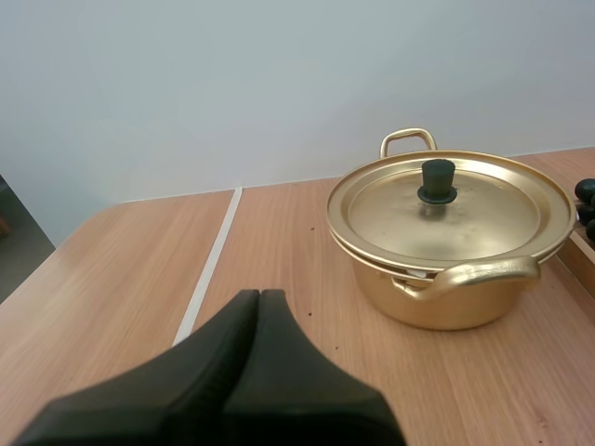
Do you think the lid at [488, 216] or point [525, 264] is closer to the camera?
point [525, 264]
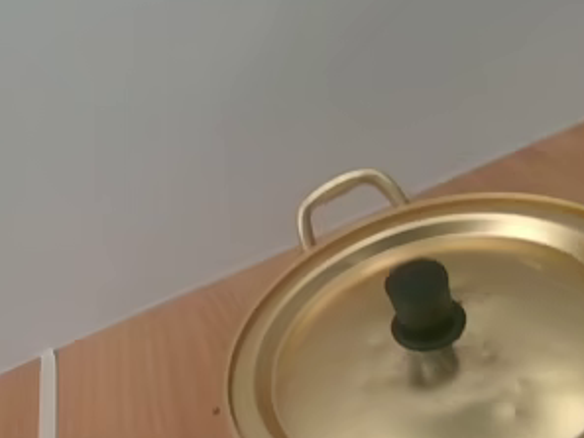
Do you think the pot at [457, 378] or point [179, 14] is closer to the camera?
pot at [457, 378]
